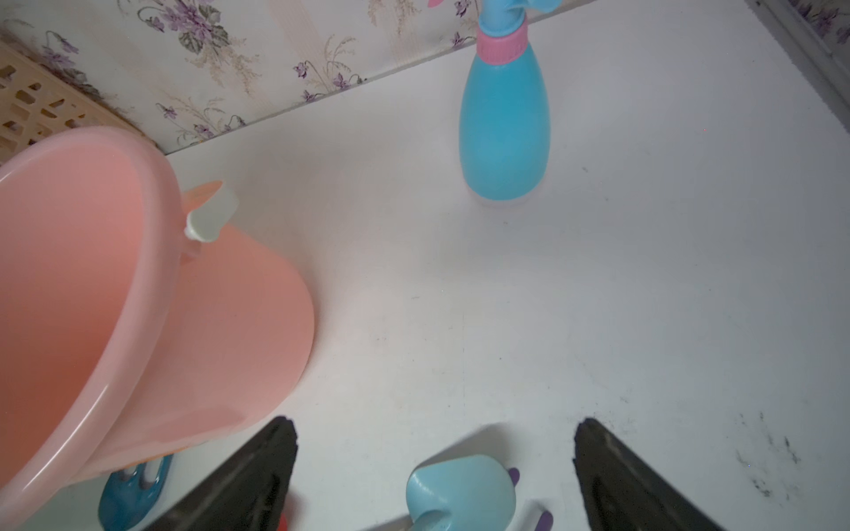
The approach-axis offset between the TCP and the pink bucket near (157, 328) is 0.050m.
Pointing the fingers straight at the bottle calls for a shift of 0.052m right and 0.089m up.
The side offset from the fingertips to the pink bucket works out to 0.130m left.
